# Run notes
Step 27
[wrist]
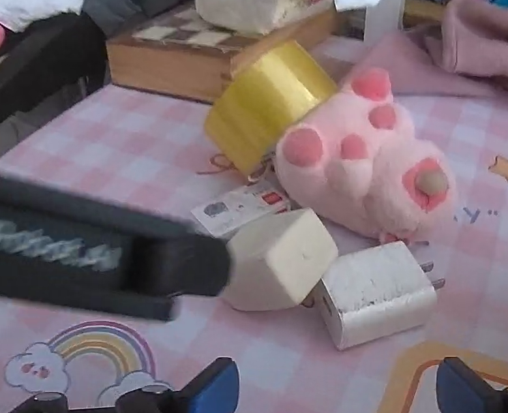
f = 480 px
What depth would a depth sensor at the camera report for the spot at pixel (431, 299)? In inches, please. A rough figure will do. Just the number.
9
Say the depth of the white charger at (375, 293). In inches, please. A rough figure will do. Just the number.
9
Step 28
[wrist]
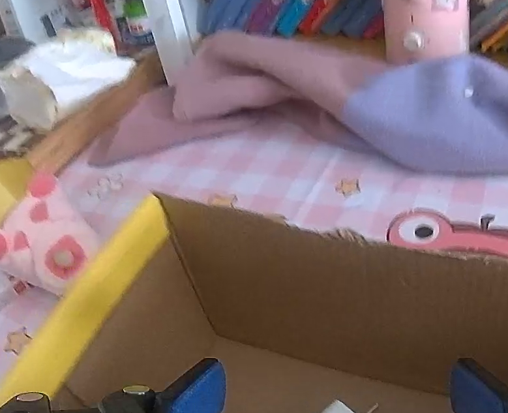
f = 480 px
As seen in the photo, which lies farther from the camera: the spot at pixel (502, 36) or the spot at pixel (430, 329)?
spot at pixel (502, 36)
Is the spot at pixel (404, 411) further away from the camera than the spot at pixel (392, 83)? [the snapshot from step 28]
No.
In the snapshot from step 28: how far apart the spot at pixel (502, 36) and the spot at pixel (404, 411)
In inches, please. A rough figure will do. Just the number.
15
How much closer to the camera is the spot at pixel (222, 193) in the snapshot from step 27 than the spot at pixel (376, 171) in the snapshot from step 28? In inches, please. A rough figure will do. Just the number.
3
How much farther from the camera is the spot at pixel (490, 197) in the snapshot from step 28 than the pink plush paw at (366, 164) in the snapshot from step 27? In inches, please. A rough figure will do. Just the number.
4
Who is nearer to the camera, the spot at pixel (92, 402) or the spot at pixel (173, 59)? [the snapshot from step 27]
spot at pixel (92, 402)
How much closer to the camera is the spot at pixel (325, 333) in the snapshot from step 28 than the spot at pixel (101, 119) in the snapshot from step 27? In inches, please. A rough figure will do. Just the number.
7
